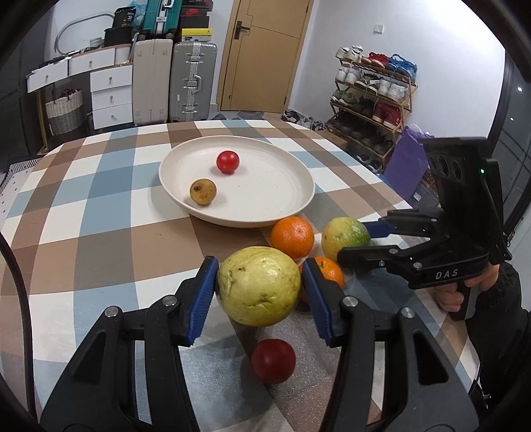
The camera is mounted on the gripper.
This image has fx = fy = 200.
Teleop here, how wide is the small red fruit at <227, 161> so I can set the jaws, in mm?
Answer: 37 millimeters
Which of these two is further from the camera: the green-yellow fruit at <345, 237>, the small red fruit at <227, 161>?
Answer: the small red fruit
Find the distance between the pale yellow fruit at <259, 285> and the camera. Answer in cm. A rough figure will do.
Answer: 10 centimeters
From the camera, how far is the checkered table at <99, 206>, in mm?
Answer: 219 millimeters
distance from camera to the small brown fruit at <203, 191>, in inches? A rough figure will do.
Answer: 10 inches
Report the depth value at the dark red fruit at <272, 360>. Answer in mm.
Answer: 111 millimeters
